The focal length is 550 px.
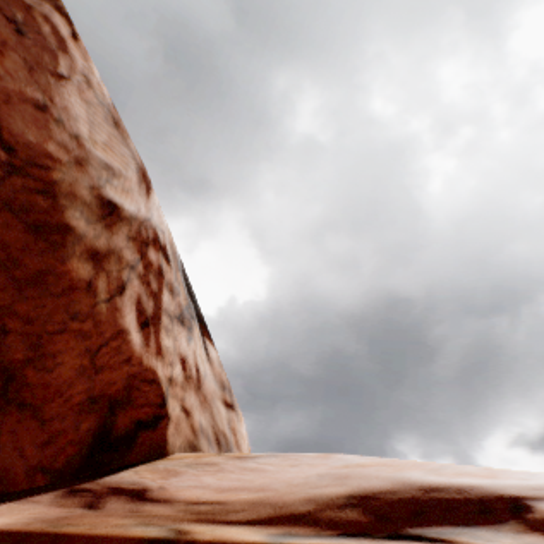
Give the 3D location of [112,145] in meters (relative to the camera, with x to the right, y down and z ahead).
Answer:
(-2.30, -1.76, 7.91)

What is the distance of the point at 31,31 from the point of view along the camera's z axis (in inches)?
294

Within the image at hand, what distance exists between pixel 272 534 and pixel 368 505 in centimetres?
117

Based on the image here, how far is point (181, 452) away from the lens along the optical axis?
7.30 m

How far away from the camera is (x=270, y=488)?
5.44 m

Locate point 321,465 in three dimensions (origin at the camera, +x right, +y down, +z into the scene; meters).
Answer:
(0.57, 2.28, 6.32)

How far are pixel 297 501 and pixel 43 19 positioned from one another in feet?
23.6

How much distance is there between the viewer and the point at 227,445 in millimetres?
9210

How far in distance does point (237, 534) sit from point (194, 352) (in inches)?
212

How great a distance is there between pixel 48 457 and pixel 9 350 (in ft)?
4.29

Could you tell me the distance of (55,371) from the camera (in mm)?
6084

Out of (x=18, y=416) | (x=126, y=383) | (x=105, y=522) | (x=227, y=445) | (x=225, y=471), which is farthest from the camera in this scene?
(x=227, y=445)

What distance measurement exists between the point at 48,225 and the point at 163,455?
10.8ft

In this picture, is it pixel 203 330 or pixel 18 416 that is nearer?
pixel 18 416

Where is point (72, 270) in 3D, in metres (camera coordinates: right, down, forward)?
(-2.40, -0.02, 6.38)

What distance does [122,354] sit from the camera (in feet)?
22.9

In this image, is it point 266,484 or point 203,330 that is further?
point 203,330

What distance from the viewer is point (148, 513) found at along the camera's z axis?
4.64m

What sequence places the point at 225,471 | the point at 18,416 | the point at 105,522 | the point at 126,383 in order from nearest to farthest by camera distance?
1. the point at 105,522
2. the point at 18,416
3. the point at 225,471
4. the point at 126,383

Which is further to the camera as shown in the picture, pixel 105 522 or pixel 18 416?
pixel 18 416

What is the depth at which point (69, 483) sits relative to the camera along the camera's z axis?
571 centimetres

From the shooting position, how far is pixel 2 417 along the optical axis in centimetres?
539

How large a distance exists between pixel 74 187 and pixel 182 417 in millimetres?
3503
